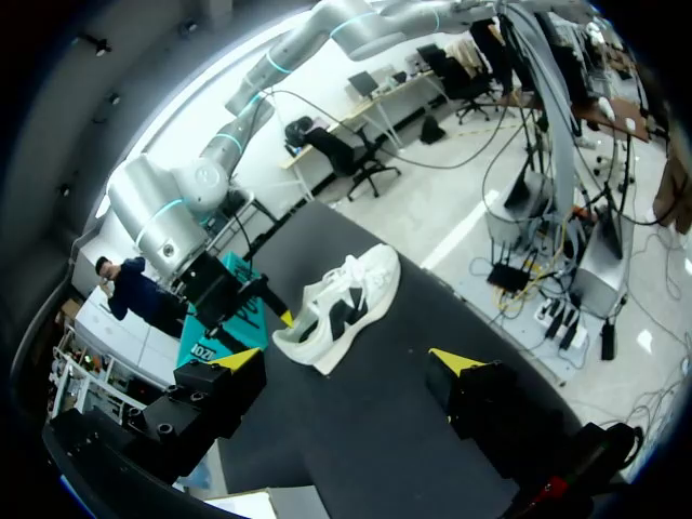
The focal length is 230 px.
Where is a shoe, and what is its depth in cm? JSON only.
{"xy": [354, 294], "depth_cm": 40.2}
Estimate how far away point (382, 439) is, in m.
0.267
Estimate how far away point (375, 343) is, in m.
0.390
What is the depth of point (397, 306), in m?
0.414
